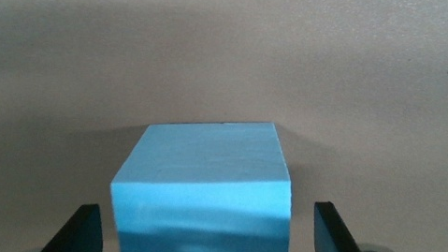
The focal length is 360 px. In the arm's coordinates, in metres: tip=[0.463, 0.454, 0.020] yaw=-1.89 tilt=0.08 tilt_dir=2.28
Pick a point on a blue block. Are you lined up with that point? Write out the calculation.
Blue block: at (202, 223)
Where the gripper would land: (208, 211)
Error right in the picture ≈ 0.001 m
Error up in the picture ≈ 0.018 m, ignoring height (the point only appears below the landing spot because of the viewpoint)
Picture right, in the arm's axes = (cos(yaw), sin(yaw)) = (cos(-1.89), sin(-1.89)) = (-0.314, -0.949)
Picture up, in the arm's axes = (-sin(yaw), cos(yaw)) = (0.949, -0.314)
Move = error right × picture right + error up × picture up = 0.001 × (-0.314, -0.949) + 0.018 × (0.949, -0.314) = (0.017, -0.007) m
Target = tip + move = (0.463, 0.454) + (0.017, -0.007) = (0.480, 0.447) m
Distance to move = √(0.017² + (-0.007)²) = 0.018 m
Lined up (within 0.02 m)? 0.018 < 0.02, so yes
